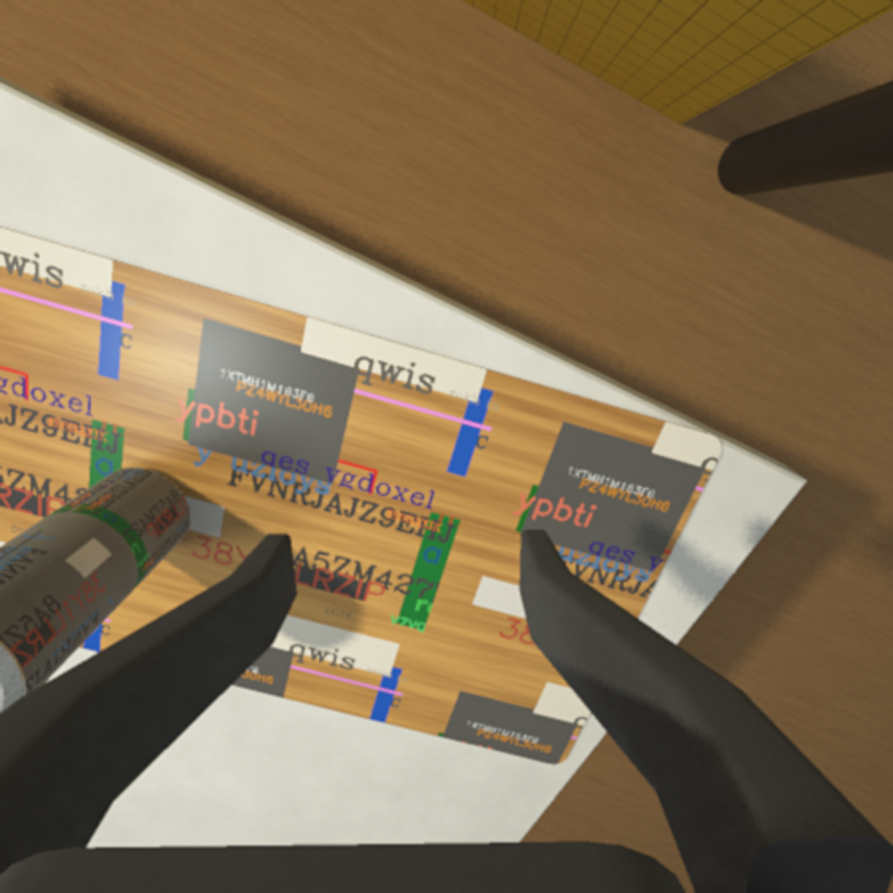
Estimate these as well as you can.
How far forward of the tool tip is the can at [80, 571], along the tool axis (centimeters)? 9.3 cm
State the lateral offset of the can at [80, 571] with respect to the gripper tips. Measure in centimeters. left 14.5 cm
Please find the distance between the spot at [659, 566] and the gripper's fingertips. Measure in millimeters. 238 mm
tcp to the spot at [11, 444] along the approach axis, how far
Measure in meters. 0.183 m
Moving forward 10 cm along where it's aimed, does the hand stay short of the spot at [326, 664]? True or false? true
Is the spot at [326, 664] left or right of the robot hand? left
